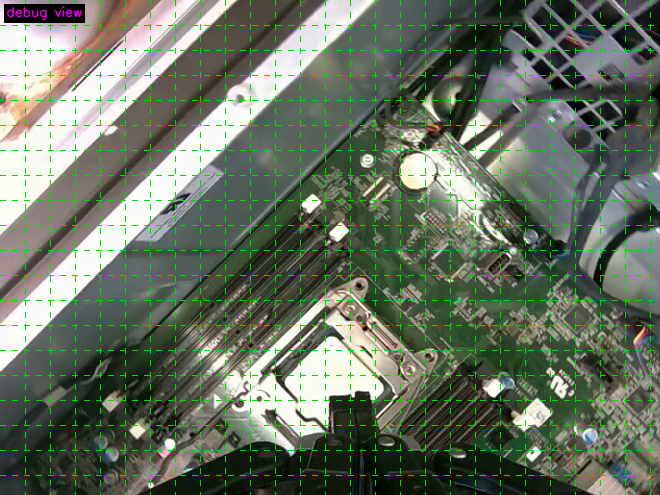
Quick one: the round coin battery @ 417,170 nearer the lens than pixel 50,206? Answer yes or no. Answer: No
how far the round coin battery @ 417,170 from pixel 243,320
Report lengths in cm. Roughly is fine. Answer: 13 cm
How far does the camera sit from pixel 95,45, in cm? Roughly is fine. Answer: 25 cm
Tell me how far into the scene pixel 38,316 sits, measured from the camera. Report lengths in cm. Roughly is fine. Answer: 8 cm
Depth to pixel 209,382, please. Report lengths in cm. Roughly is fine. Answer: 23 cm
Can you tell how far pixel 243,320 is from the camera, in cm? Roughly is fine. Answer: 23 cm
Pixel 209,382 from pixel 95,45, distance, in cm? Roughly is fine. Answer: 21 cm
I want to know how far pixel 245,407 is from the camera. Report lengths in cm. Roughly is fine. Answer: 23 cm
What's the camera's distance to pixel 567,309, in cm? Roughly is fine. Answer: 23 cm
